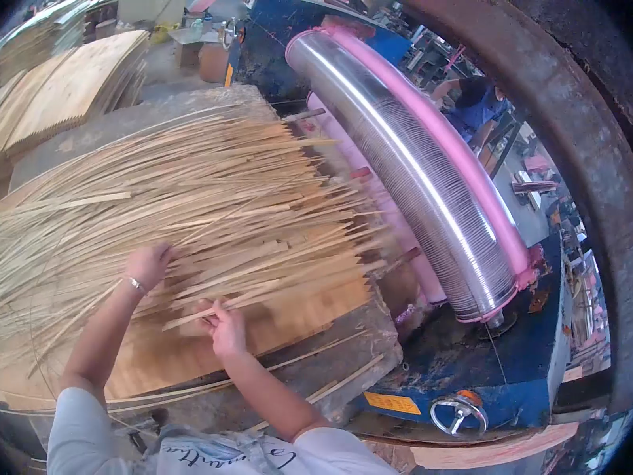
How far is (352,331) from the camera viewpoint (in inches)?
23.93

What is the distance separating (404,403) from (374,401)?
191 millimetres

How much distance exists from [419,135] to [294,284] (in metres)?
0.544

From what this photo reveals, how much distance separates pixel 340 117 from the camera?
0.768 meters

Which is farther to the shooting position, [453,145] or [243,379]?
[453,145]

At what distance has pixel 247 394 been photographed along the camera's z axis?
0.350 m

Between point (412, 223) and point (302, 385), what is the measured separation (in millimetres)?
528

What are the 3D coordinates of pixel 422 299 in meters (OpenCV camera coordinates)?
(0.545, 0.317, 1.147)

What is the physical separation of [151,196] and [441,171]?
755 millimetres

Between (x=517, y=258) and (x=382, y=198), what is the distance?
59.4cm

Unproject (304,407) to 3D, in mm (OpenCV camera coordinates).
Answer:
(-19, 298, 352)

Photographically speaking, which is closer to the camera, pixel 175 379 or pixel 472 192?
pixel 175 379

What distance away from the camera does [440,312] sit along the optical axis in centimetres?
105.2

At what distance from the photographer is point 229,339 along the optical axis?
1.234 feet

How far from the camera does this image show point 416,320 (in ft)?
3.520

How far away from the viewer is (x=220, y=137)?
630 millimetres

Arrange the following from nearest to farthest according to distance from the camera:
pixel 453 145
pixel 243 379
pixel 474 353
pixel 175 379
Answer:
1. pixel 243 379
2. pixel 175 379
3. pixel 474 353
4. pixel 453 145

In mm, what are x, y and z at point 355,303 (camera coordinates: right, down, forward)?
(102, 172, 613)

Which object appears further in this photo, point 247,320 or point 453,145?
point 453,145

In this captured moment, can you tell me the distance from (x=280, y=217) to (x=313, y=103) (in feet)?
2.742

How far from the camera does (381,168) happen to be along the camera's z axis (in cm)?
69.6

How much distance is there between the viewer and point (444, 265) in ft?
2.018

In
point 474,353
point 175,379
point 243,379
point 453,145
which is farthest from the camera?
point 453,145
